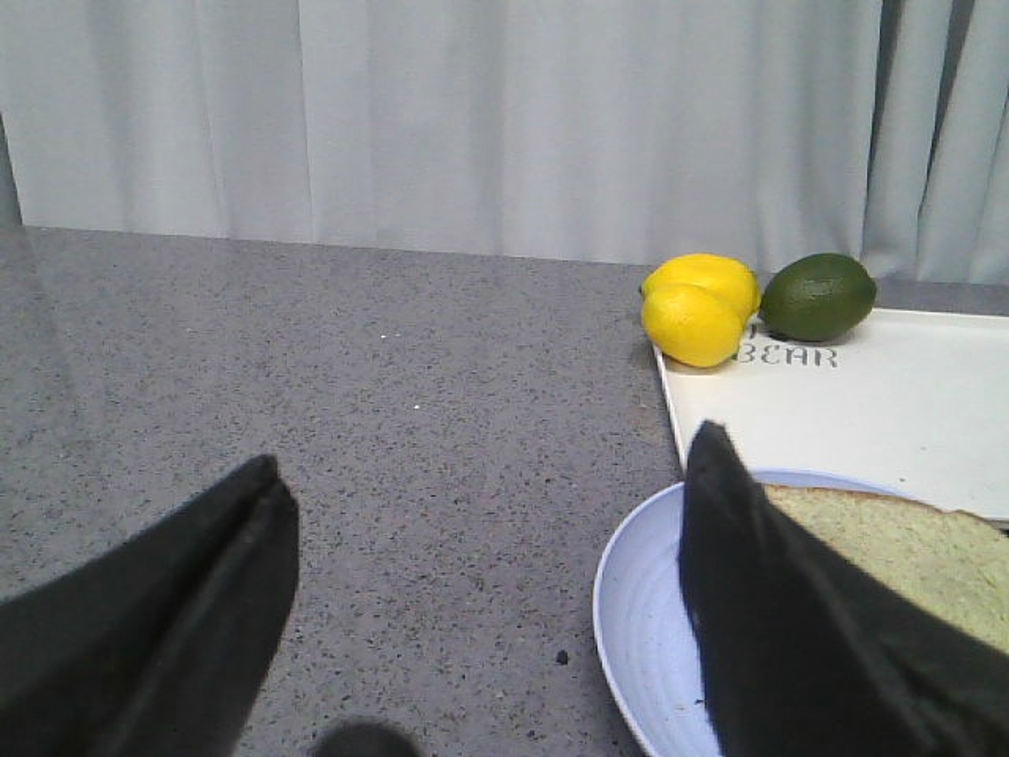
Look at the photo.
Is the bread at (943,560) farther from or closer to the camera than the lemon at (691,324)? State which.
Answer:
closer
Along the horizontal axis of the image, is the bread left or right of the lemon?
Answer:
right
From what you can see, is the lemon narrow enough to fit between fingers opened to 0.03 meters?
Answer:
no
Toward the lemon, does the bread need to move up or down in the image?
Answer:
up
